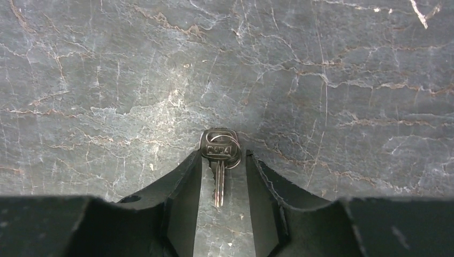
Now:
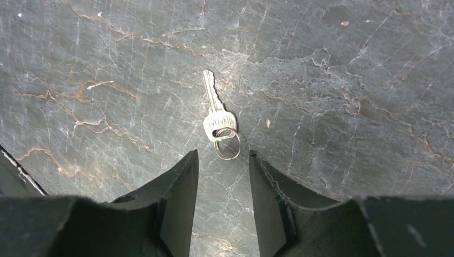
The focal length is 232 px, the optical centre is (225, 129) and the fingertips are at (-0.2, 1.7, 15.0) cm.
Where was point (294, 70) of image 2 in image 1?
[159, 114]
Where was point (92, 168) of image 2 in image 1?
out of view
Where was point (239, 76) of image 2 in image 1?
[113, 129]
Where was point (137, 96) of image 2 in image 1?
[21, 169]
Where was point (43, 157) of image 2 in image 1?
out of view
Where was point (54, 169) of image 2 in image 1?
out of view
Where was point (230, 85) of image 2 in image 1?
[108, 139]
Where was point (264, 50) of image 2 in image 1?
[128, 101]
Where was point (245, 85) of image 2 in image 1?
[121, 137]
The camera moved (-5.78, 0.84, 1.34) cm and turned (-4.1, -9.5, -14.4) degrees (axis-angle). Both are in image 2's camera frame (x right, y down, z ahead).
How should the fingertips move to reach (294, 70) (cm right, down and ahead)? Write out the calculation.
Same point in image 1: (159, 114)
Lens distortion: small
With the camera's turn undone = (159, 114) rotated by (4.1, 9.5, 14.4) degrees = (206, 87)
Shift in x = 206 − 294 = -88 px
Pixels from centre = 206 − 225 = -19 px
Depth = (focal length × move right − pixels from centre × move ahead) ÷ shift = (232 × (-5.78) − (-19) × 1.34) ÷ (-88) = (-1340.96 − (-25.46)) ÷ (-88) = -1315.5 ÷ (-88) = 14.9 cm
Right of the camera = (x − centre x) × depth ÷ focal length = (294 − 225) × 14.9 ÷ 232 = 4.4 cm
Down from the camera = (y − centre y) × depth ÷ focal length = (70 − 129) × 14.9 ÷ 232 = -3.8 cm
Offset = (right, down, depth) − fingertips = (4.4, -3.8, 14.9) − (-0.2, 1.7, 15.0) = (4.6, -5.5, -0.1) cm
Between the fingers? no
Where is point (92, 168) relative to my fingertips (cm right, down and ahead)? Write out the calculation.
Same point in image 1: out of view, so can't triangulate
Depth by eye ≈ 23.1 cm
Right of the camera ≈ -13.4 cm
Down from the camera ≈ 4.0 cm
Offset = (right, down, depth) − fingertips = (-13.4, 4.0, 23.1) − (-0.2, 1.7, 15.0) = (-13.2, 2.3, 8.1) cm
Between the fingers? no
